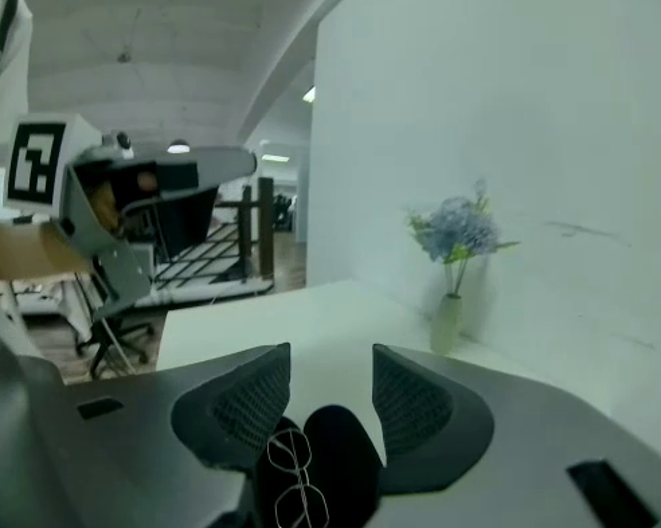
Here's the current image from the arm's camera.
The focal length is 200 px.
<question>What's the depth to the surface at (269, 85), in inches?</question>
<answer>approx. 55.4in</answer>
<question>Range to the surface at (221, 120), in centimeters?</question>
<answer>approx. 412.8cm</answer>
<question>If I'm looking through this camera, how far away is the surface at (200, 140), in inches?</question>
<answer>approx. 172.4in</answer>
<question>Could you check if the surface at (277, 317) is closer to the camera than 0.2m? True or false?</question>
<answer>false</answer>
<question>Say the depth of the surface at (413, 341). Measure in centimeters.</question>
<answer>approx. 40.9cm</answer>
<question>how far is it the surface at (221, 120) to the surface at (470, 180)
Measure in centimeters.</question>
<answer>approx. 604.8cm</answer>
